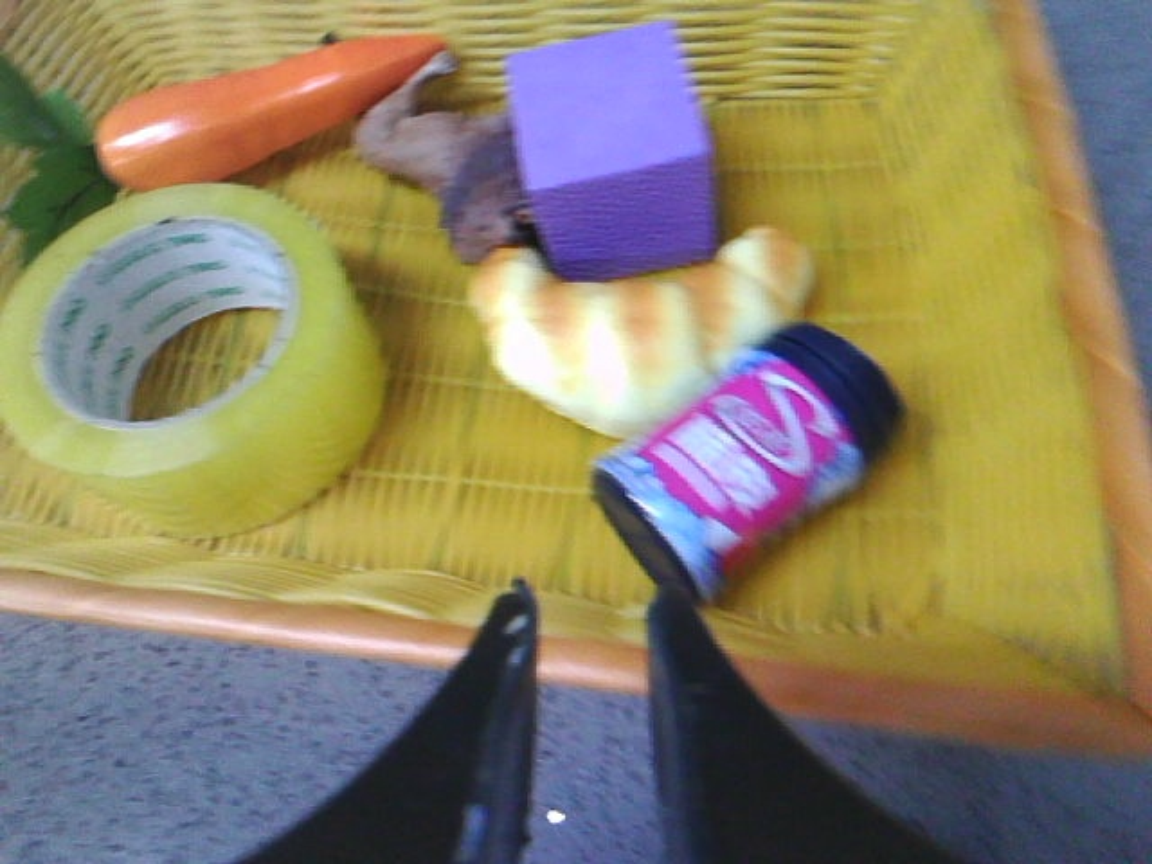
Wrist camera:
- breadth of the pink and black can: 4.2 centimetres.
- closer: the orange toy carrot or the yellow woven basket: The yellow woven basket.
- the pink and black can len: 8.4 centimetres.
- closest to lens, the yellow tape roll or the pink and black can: The pink and black can.
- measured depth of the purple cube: 28.5 centimetres.
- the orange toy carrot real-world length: 12.3 centimetres.
